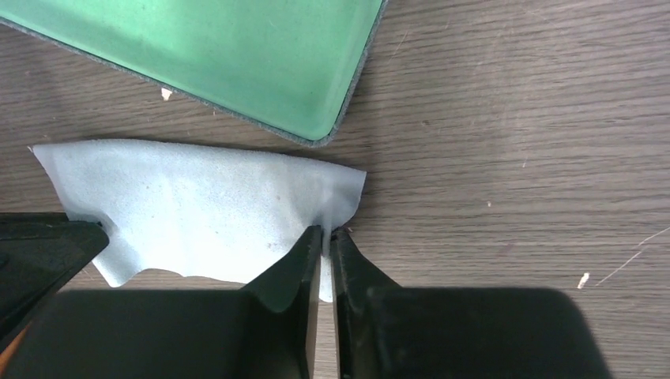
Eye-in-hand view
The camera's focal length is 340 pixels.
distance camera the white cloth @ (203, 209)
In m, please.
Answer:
0.150 meters.
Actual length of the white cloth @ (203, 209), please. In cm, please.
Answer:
12.6 centimeters.
